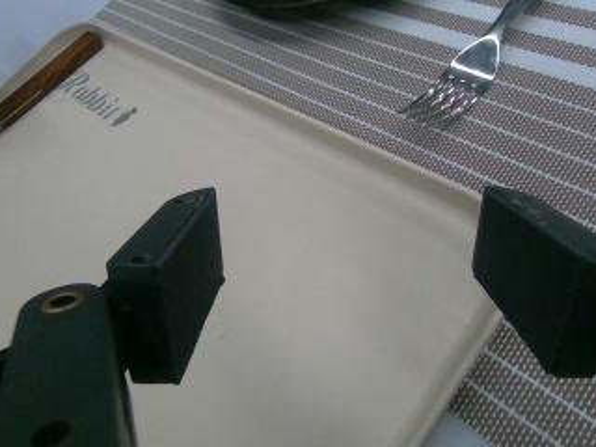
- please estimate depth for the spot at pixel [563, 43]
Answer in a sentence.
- The camera is 0.189m from the spot at pixel [563, 43].
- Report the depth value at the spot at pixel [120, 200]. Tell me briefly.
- Somewhere near 0.240m.
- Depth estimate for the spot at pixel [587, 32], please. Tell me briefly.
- 0.187m or so.
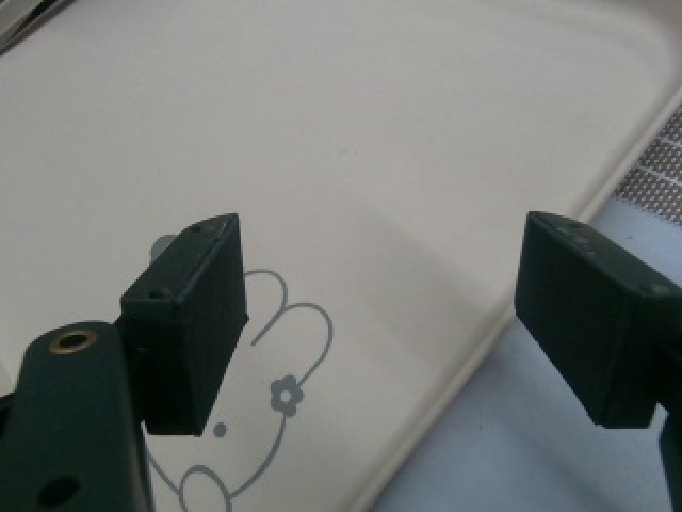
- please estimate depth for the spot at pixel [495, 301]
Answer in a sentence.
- The camera is 0.135m from the spot at pixel [495, 301].
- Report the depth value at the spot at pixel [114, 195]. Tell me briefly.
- Somewhere near 0.209m.
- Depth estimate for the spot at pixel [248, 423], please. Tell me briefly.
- 0.142m or so.
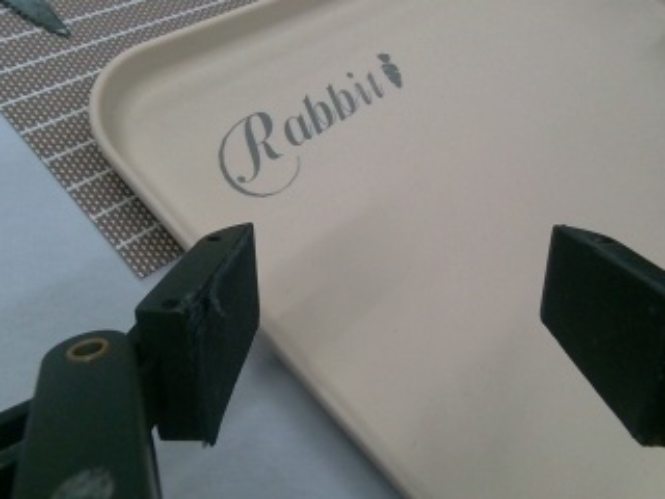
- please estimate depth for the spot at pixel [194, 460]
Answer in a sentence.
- The camera is 0.123m from the spot at pixel [194, 460].
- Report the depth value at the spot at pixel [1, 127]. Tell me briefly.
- Somewhere near 0.150m.
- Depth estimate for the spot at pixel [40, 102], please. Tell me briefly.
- 0.158m or so.
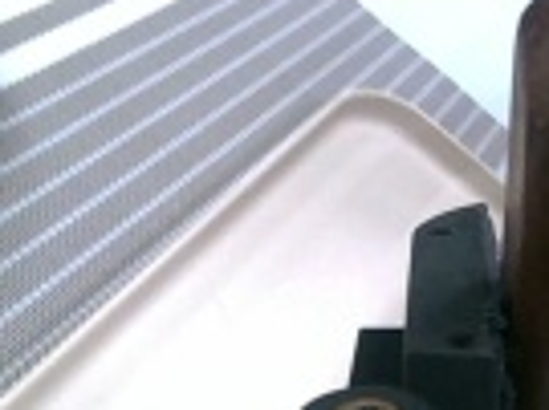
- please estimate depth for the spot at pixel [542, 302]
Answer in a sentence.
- The camera is 0.078m from the spot at pixel [542, 302].
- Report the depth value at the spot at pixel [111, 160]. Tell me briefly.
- Somewhere near 0.323m.
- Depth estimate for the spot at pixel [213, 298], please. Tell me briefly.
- 0.298m or so.
